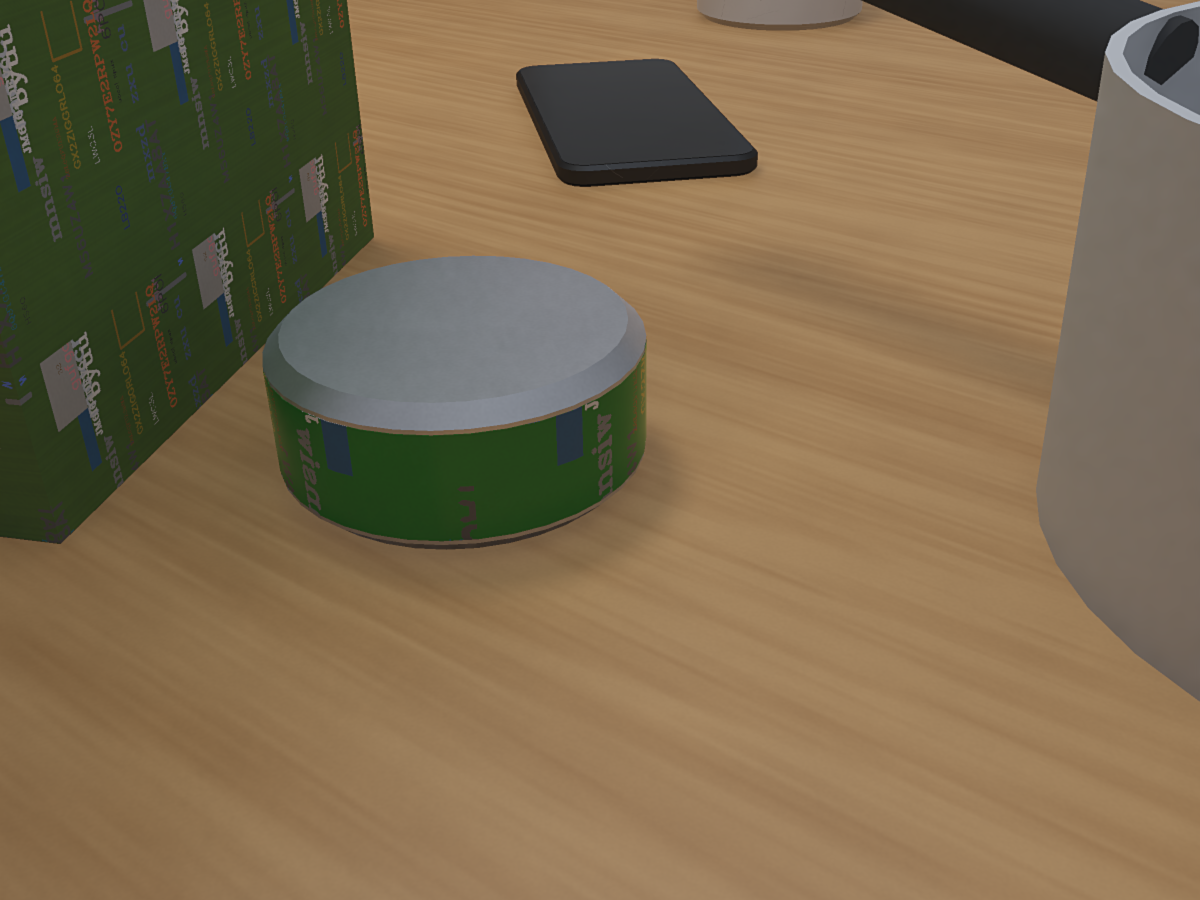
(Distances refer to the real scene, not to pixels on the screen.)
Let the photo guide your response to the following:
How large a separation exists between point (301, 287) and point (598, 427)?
0.146 meters

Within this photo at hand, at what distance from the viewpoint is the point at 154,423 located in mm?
294

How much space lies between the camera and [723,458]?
0.290 meters

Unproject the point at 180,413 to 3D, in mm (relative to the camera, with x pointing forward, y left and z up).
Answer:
(305, 103, 9)

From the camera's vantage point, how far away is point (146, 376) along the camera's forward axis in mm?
289

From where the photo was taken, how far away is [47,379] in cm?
25.3

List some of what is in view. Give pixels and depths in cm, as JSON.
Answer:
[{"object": "can", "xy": [458, 400], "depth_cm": 24.3}]

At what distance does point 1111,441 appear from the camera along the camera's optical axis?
0.735 ft

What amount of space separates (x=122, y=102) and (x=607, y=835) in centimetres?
18.8

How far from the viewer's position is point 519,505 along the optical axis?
25.3cm

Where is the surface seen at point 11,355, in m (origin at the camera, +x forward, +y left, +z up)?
(0.241, 0.115, 0.018)

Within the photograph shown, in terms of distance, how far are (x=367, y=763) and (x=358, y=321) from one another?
10.7cm

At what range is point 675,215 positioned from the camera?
0.432 m

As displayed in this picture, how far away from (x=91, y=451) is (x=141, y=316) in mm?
35

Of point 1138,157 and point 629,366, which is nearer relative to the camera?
point 1138,157

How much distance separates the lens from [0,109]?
0.232m

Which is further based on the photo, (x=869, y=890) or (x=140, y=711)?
(x=140, y=711)

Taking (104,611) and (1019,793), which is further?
(104,611)
